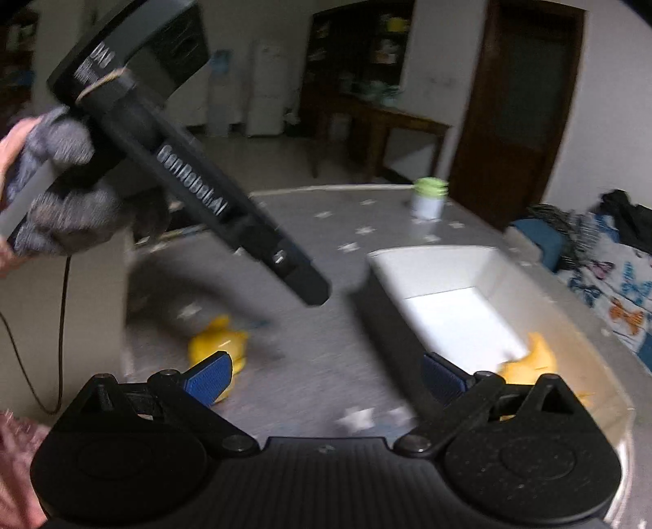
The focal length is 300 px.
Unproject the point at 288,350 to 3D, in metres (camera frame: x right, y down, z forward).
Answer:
(-0.034, 0.061, 0.263)

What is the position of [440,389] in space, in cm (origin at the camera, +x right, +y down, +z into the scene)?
(4.3, 4.0, 10.3)

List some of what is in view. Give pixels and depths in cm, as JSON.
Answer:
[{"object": "yellow toy", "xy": [218, 340], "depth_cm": 21.5}, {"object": "box", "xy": [428, 265], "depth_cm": 32.8}]

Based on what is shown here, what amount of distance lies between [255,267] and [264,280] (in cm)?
2.4

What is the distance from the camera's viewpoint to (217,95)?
3427 millimetres

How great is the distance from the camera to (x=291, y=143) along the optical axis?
374.2 centimetres

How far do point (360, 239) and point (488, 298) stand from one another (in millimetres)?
202

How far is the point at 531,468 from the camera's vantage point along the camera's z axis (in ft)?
0.129

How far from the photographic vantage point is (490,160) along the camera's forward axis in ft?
6.590

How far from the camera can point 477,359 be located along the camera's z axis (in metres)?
0.277

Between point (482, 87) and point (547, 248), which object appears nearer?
point (547, 248)

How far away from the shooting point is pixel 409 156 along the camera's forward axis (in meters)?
2.600

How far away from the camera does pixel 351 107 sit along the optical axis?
2.039 m

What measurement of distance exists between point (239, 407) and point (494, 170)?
8.089ft

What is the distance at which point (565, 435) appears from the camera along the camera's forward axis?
0.045m

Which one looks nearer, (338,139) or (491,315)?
(491,315)

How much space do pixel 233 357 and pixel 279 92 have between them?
4.291 meters

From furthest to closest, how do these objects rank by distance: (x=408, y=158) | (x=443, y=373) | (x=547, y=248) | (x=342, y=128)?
(x=342, y=128), (x=408, y=158), (x=547, y=248), (x=443, y=373)
